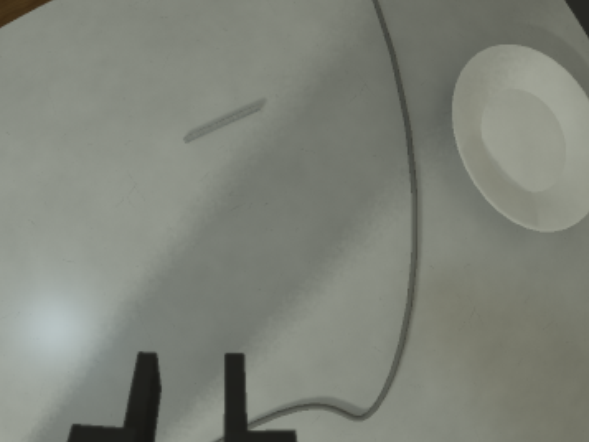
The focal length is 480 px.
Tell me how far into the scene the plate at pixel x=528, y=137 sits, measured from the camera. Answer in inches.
16.4 inches
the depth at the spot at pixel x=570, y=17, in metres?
0.454 metres
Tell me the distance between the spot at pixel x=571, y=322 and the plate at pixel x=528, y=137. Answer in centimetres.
17.6 centimetres
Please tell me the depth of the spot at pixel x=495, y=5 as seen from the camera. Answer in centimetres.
44.1 centimetres
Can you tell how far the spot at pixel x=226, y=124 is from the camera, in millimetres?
383 millimetres
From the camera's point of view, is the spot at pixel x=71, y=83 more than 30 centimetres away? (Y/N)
Y
